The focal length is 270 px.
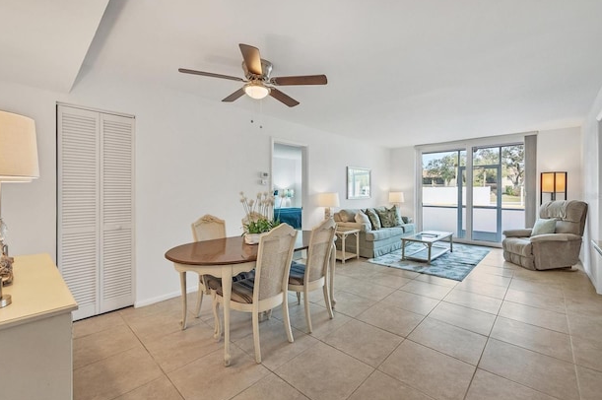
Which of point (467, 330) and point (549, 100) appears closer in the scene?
point (467, 330)

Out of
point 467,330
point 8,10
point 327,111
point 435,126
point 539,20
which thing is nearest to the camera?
point 8,10

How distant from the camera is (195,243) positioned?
2693mm

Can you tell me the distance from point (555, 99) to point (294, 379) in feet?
15.5

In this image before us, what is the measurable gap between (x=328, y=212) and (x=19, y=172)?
15.4 feet

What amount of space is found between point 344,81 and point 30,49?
105 inches

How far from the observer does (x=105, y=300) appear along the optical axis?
2984mm

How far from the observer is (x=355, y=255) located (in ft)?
17.1

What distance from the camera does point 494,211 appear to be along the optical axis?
6335 mm

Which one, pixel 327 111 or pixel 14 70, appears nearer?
pixel 14 70

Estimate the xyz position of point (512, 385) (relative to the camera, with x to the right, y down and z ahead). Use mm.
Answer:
(1434, 1253, 1829)

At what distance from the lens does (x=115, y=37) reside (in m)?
2.21

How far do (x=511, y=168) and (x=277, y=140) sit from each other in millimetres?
5386

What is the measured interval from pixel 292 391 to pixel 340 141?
5082mm

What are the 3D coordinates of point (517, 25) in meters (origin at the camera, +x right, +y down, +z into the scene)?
(1.63, -1.32, 1.99)

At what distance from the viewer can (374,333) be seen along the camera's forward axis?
2519 millimetres

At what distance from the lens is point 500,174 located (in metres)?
6.21

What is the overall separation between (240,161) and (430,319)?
10.3 ft

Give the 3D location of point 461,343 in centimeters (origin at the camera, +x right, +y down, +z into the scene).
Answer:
(139, 124, 234)

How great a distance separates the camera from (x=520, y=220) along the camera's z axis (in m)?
5.97

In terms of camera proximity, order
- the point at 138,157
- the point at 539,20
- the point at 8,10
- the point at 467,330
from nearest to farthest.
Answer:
the point at 8,10 → the point at 539,20 → the point at 467,330 → the point at 138,157

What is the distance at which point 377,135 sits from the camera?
6.06m

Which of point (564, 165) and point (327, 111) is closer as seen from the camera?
point (327, 111)
